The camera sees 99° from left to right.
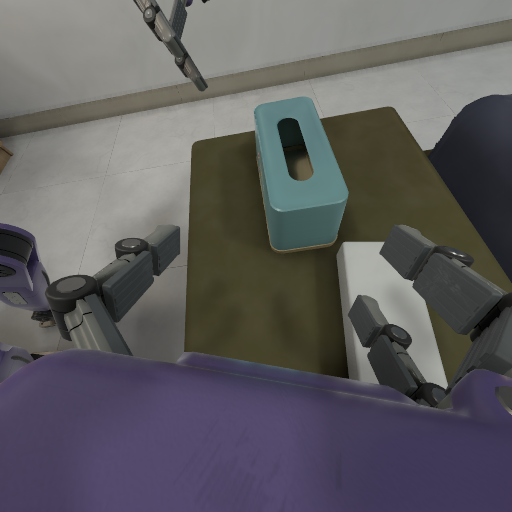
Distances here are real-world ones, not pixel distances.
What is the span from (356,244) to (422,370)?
5.96 inches

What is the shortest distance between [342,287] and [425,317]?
91 millimetres

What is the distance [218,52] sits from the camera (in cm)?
117.7

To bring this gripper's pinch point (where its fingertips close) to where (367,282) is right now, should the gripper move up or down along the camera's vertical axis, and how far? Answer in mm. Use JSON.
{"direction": "down", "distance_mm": 31}

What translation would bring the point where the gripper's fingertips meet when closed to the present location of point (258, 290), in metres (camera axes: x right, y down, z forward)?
(-0.009, 0.050, 0.172)

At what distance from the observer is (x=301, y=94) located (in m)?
1.272

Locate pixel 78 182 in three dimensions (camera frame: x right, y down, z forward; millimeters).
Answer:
(-948, -393, 1157)

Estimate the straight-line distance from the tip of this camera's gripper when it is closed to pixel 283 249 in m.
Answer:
0.183

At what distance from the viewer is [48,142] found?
1.355 meters

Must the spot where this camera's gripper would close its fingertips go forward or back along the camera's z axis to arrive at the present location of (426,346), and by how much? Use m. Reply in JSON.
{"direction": "forward", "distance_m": 0.080}

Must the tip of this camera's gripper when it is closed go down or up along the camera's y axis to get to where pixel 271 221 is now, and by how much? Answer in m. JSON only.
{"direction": "up", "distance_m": 0.046}

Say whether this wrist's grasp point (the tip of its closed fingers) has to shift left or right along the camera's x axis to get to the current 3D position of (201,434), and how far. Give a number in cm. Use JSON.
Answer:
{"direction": "left", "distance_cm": 1.9}

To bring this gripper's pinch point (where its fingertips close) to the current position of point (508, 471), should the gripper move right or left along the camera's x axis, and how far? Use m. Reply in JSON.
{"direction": "right", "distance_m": 0.017}

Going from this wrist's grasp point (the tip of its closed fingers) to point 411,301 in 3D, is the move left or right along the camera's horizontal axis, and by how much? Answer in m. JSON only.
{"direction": "right", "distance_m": 0.165}

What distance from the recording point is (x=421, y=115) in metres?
1.082

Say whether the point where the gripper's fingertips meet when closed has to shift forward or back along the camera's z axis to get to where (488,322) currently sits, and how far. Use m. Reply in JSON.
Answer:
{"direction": "back", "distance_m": 0.071}

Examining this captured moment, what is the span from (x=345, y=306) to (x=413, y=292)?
7.6 cm

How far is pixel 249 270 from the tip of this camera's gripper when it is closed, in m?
0.190

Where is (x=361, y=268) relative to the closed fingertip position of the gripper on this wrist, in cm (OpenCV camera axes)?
(11.9, 1.5, 12.5)

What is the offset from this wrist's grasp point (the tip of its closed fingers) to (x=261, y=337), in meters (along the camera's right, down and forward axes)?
(-0.005, 0.108, 0.143)
